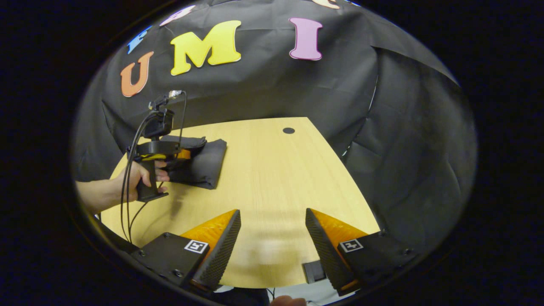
Looking through the camera, point 389,178 is about 29 inches away.
The folded jeans at 210,163 are at a depth of 16 inches.
Along the viewing axis, point 298,61 lies beyond point 245,180 by 3 inches.
The estimated depth of point 210,156 from the camera is 17 inches.
For point 364,169 versus point 212,60, the deeper object is point 364,169.
